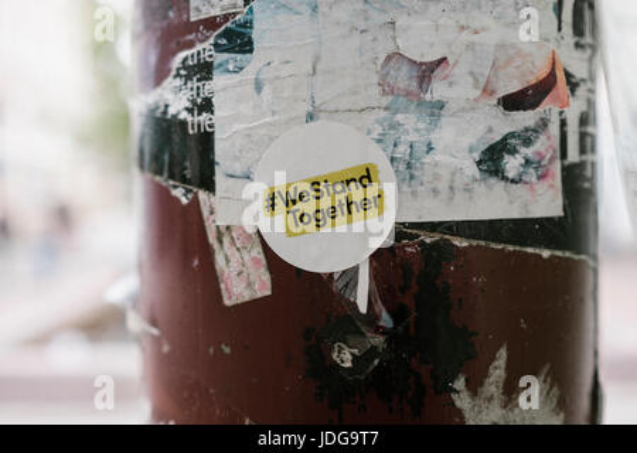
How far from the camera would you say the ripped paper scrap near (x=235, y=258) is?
40.9 cm

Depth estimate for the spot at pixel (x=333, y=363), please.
40.3 cm

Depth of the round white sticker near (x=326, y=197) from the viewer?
39.3 cm

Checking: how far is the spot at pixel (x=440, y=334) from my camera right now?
40.0 cm

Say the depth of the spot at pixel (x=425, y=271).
39.6 cm

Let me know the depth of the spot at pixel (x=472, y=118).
39.7 cm

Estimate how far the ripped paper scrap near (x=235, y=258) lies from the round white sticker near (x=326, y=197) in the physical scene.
5.1 cm

